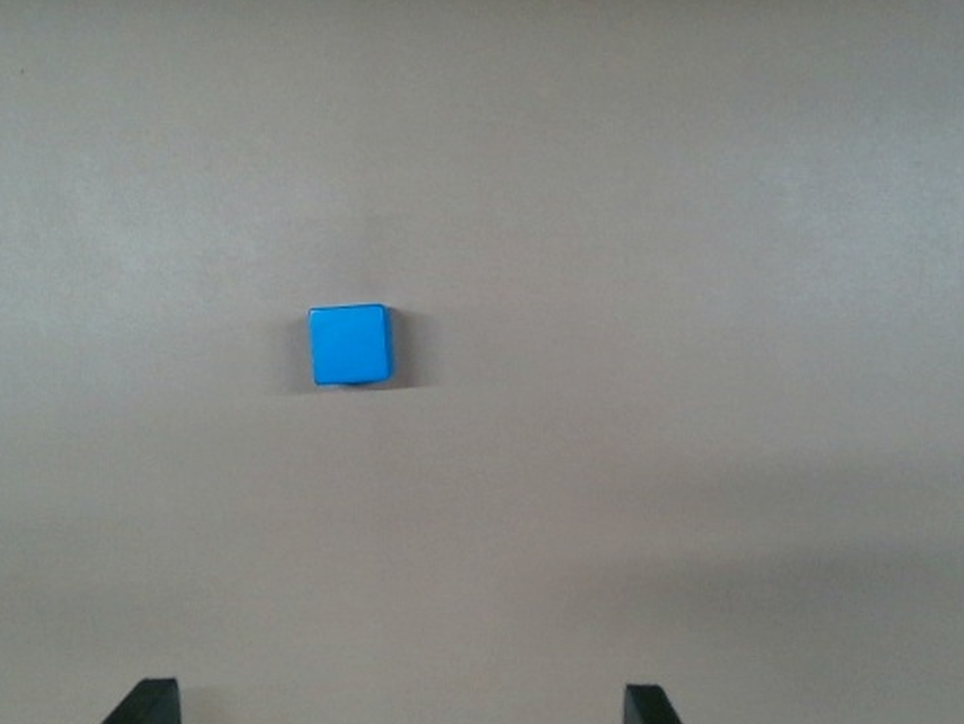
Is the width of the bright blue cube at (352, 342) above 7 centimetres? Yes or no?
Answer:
No
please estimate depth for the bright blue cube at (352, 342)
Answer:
48.4 centimetres
